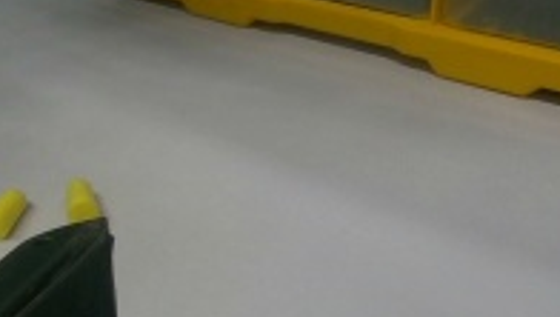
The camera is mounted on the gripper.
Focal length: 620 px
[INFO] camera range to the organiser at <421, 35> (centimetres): 35.0
